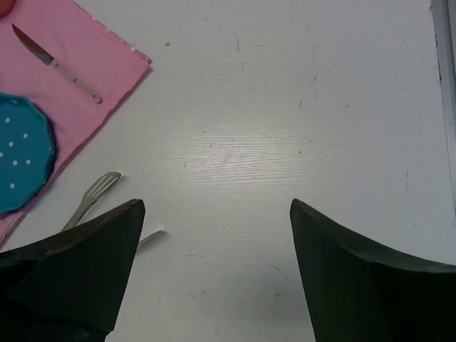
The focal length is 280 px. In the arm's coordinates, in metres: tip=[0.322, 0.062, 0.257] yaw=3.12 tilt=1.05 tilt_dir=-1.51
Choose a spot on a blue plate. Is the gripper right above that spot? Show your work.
Blue plate: at (27, 147)
Spot straight below the gripper: (250, 214)
Offset right in the image: about -0.352 m
Offset up in the image: about 0.102 m
Image right, in the arm's axes = (cos(yaw), sin(yaw)) = (cos(3.12), sin(3.12)) = (-1.000, 0.022)
Image up, in the arm's axes = (-sin(yaw), cos(yaw)) = (-0.022, -1.000)
Move = offset right * image right + offset up * image up = -0.352 * (-1.000, 0.022) + 0.102 * (-0.022, -1.000) = (0.350, -0.110) m
New position = tip + move = (0.322, 0.062) + (0.350, -0.110) = (0.672, -0.048) m
Length of the move = sqrt(0.350^2 + (-0.110)^2) = 0.367 m
Lined up (within 0.02 m)? 0.367 >= 0.02, so no
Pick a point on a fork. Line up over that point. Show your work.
Fork: at (107, 181)
Spot straight below the gripper: (250, 214)
Offset right in the image: about -0.216 m
Offset up in the image: about 0.048 m
Image right, in the arm's axes = (cos(yaw), sin(yaw)) = (cos(3.12), sin(3.12)) = (-1.000, 0.022)
Image up, in the arm's axes = (-sin(yaw), cos(yaw)) = (-0.022, -1.000)
Move = offset right * image right + offset up * image up = -0.216 * (-1.000, 0.022) + 0.048 * (-0.022, -1.000) = (0.215, -0.053) m
New position = tip + move = (0.322, 0.062) + (0.215, -0.053) = (0.537, 0.009) m
Length of the move = sqrt(0.215^2 + (-0.053)^2) = 0.221 m
Lined up already (within 0.02 m)? 0.221 >= 0.02, so no
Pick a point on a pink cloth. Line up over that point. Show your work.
Pink cloth: at (98, 56)
Spot straight below the gripper: (250, 214)
Offset right in the image: about -0.242 m
Offset up in the image: about 0.251 m
Image right, in the arm's axes = (cos(yaw), sin(yaw)) = (cos(3.12), sin(3.12)) = (-1.000, 0.022)
Image up, in the arm's axes = (-sin(yaw), cos(yaw)) = (-0.022, -1.000)
Move = offset right * image right + offset up * image up = -0.242 * (-1.000, 0.022) + 0.251 * (-0.022, -1.000) = (0.236, -0.256) m
New position = tip + move = (0.322, 0.062) + (0.236, -0.256) = (0.558, -0.194) m
Length of the move = sqrt(0.236^2 + (-0.256)^2) = 0.348 m
Lined up already (within 0.02 m)? 0.348 >= 0.02, so no
